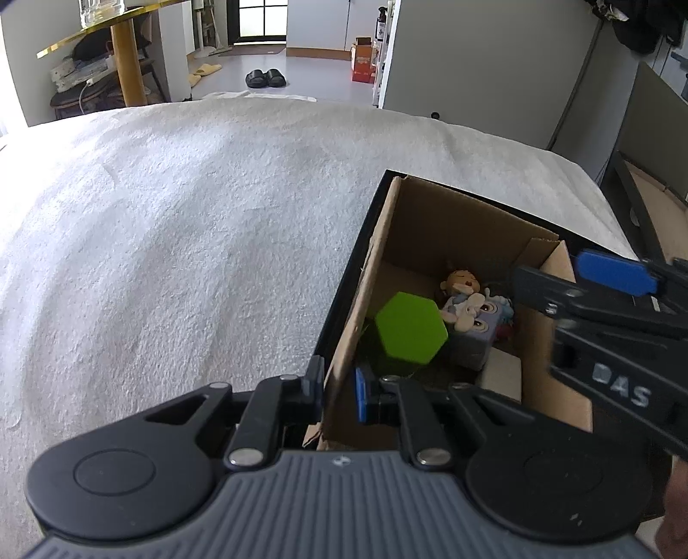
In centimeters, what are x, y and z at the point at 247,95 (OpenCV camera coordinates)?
(-50.2, -103.1, 145.5)

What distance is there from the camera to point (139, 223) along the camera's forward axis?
1.001 feet

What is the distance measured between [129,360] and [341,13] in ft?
8.197

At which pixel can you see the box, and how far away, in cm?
(366, 301), 14.8 cm

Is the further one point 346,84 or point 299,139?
point 346,84

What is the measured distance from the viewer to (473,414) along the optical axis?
75mm

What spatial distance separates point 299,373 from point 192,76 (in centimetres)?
222.9

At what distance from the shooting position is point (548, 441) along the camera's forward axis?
5.7 cm

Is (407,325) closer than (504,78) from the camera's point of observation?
Yes

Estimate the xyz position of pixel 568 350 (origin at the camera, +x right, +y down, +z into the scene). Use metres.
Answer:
(0.074, 0.021, 0.083)

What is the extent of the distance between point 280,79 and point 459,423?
195.9cm

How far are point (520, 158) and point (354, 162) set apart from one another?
301 millimetres

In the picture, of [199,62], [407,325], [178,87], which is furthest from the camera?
[199,62]

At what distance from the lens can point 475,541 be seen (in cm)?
3.6

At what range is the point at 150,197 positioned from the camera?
1.100ft

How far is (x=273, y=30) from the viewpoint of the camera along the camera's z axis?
211.5cm

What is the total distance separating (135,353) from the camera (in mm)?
217

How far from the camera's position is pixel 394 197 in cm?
20.4
